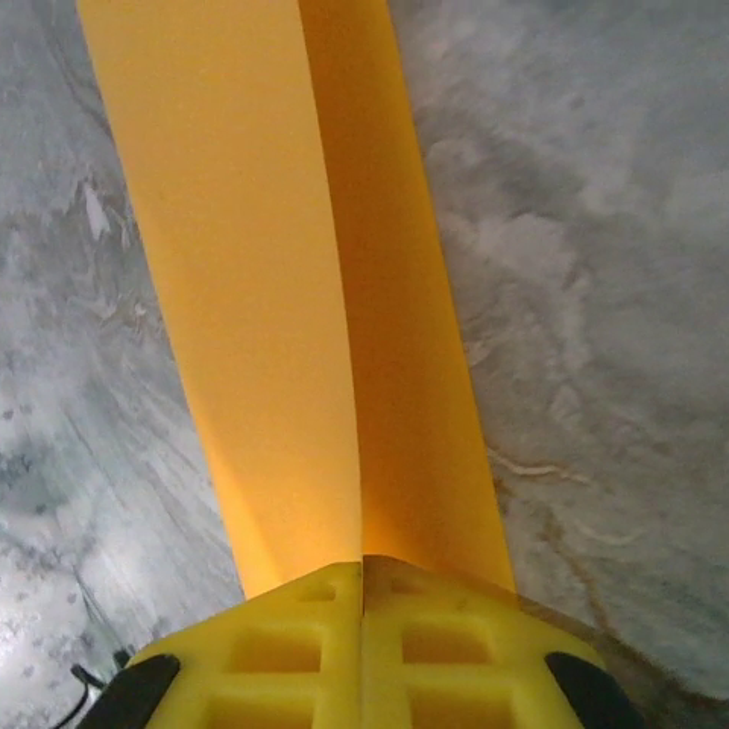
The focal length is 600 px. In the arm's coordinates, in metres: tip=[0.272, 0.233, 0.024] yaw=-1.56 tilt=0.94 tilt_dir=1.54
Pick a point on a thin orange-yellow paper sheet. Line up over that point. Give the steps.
Thin orange-yellow paper sheet: at (260, 113)
Going straight down, the gripper lands at: (412, 561)
Offset right in the picture ~ -0.032 m
Offset up in the picture ~ 0.069 m
Picture right, in the arm's axes = (cos(yaw), sin(yaw)) = (cos(-1.56), sin(-1.56)) = (0.011, -1.000)
Picture up, in the arm's axes = (-sin(yaw), cos(yaw)) = (1.000, 0.011)
Move = offset right * picture right + offset up * picture up = -0.032 * (0.011, -1.000) + 0.069 * (1.000, 0.011) = (0.069, 0.033) m
Target = tip + move = (0.272, 0.233) + (0.069, 0.033) = (0.341, 0.266) m
Distance to move = sqrt(0.069**2 + 0.033**2) = 0.076 m
Already lined up (within 0.02 m)? 0.076 >= 0.02, so no
